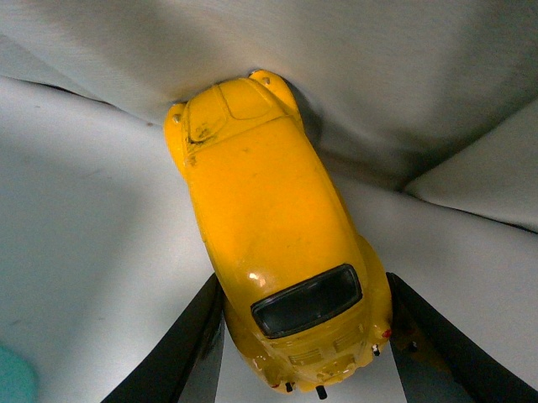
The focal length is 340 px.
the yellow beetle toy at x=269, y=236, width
3.3cm

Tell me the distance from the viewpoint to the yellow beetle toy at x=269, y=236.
7.5cm

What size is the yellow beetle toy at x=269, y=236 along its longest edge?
8.3cm

